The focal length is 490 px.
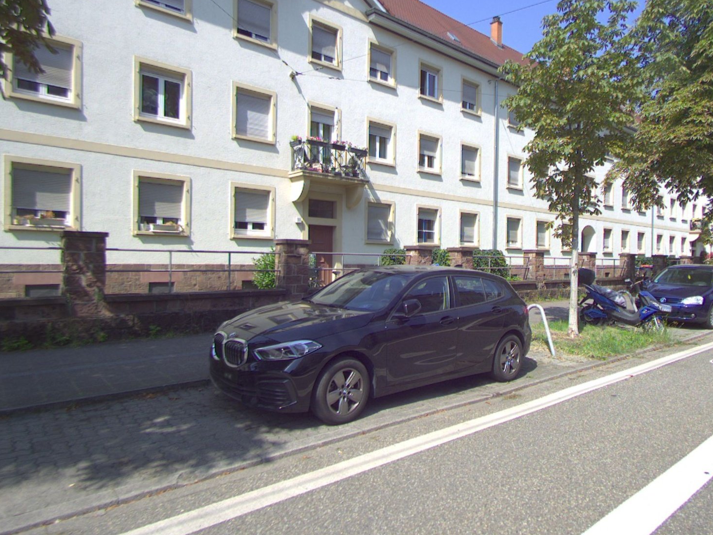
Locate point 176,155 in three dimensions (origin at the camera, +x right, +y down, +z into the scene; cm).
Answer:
(-514, -309, 1427)

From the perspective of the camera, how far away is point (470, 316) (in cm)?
563

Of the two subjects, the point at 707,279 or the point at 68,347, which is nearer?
the point at 68,347

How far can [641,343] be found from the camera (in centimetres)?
860

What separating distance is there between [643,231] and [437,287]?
35.4 meters

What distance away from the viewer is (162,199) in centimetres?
1422

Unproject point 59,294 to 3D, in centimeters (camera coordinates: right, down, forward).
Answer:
(-431, 38, 742)

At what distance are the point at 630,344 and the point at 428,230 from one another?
13.2 m

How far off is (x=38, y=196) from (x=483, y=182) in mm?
17362

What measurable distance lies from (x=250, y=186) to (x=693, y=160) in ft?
44.2

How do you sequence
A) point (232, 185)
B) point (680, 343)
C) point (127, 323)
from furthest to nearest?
point (232, 185) > point (680, 343) > point (127, 323)

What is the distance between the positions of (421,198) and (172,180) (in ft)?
32.7

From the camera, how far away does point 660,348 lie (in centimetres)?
833

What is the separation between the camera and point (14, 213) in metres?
12.2

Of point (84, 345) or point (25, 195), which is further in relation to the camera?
point (25, 195)

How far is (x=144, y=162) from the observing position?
13777mm

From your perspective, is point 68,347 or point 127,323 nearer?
point 68,347

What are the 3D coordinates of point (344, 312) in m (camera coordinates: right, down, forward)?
(-0.11, 0.43, 4.91)

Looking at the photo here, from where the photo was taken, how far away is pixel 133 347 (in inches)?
282

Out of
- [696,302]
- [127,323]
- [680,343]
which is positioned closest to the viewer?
[127,323]

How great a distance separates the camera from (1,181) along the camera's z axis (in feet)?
39.1

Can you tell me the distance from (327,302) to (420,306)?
103 cm

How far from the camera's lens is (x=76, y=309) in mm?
7575
